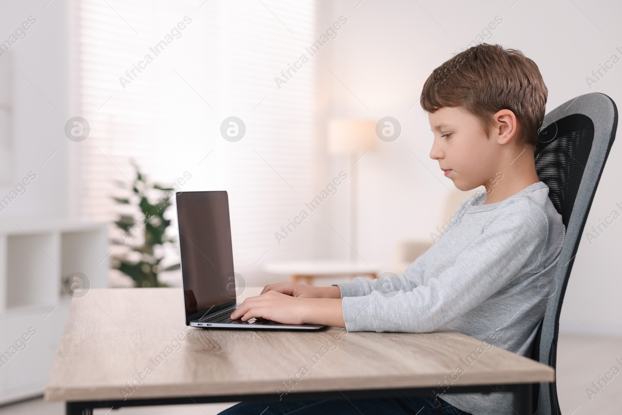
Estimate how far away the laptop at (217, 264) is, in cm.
98.7
